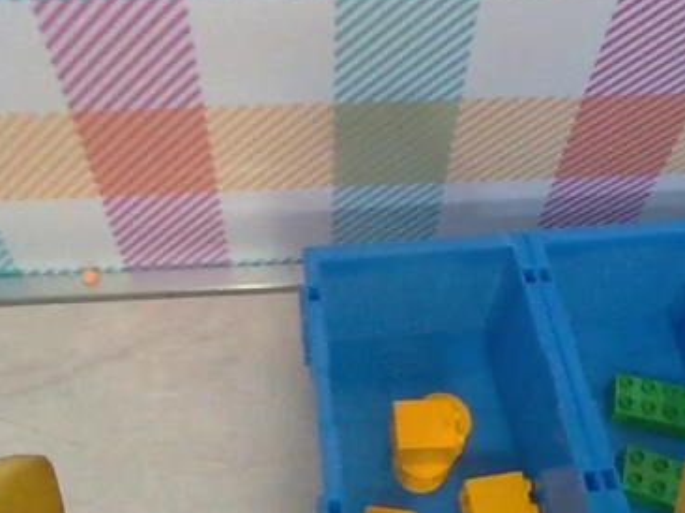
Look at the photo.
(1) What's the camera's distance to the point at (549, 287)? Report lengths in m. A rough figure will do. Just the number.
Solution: 0.48
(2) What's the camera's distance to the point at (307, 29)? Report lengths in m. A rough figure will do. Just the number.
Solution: 0.44
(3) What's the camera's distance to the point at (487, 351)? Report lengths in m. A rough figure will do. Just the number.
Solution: 0.57
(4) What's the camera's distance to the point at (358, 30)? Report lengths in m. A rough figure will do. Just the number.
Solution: 0.45
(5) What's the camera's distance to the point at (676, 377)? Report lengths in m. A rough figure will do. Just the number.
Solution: 0.56
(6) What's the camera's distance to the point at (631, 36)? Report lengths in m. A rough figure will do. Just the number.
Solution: 0.46
